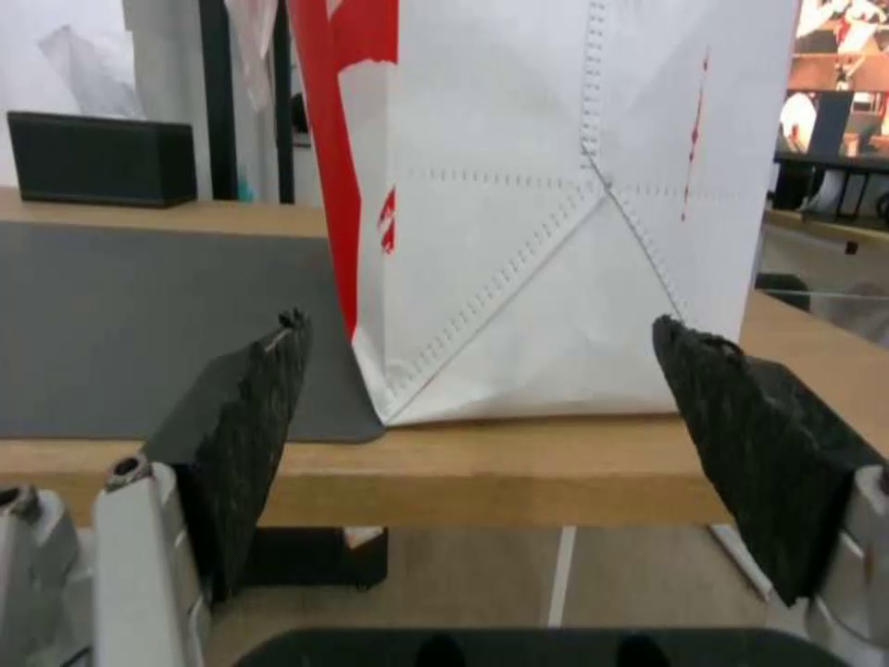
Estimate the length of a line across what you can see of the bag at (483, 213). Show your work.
Real size ≈ 22.4 cm
Edges: (330, 213), (763, 213)
Size in pixels = 763 - 330 = 433 px
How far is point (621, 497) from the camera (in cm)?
20.6
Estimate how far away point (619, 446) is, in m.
0.223
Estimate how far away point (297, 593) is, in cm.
116.2
